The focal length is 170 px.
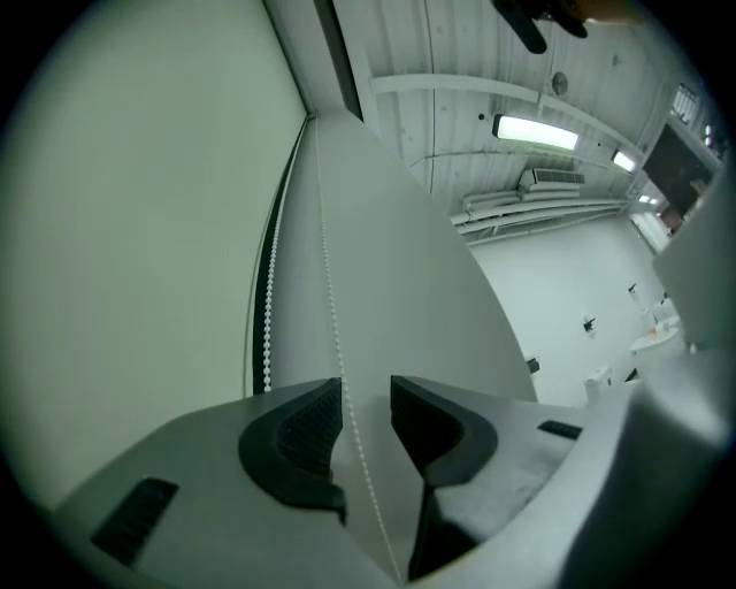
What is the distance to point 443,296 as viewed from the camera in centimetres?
14.0

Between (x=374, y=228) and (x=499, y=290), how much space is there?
2103mm

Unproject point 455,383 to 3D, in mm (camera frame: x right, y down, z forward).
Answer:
(67, 69, 116)

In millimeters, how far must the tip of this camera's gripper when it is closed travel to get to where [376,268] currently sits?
90

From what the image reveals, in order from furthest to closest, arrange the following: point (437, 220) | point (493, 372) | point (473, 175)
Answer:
1. point (473, 175)
2. point (437, 220)
3. point (493, 372)

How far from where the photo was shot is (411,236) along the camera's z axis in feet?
0.54

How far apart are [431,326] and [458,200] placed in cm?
223.0

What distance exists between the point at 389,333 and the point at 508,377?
0.355 feet

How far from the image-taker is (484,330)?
4.95 inches

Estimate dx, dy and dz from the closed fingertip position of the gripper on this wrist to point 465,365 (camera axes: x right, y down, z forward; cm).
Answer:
(6.8, 0.3, 1.0)

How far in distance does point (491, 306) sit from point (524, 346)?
202.4cm

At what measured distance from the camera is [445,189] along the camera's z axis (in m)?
1.63

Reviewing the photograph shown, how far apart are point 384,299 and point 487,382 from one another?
109mm

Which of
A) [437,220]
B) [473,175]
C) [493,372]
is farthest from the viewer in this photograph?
[473,175]

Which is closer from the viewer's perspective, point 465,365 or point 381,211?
point 465,365

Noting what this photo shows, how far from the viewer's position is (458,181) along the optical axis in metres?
1.55

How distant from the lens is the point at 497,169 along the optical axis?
142.9 cm

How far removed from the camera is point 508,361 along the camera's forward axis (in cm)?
11.4

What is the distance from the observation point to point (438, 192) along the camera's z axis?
166.8cm

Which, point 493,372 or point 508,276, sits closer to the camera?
point 493,372

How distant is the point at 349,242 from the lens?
179mm

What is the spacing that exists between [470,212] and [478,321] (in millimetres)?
1877

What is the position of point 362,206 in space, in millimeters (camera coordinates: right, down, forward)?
(-7, -107, 201)

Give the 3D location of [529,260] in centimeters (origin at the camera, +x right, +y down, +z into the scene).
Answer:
(206.2, -41.7, 173.2)

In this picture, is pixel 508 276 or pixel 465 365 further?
pixel 508 276
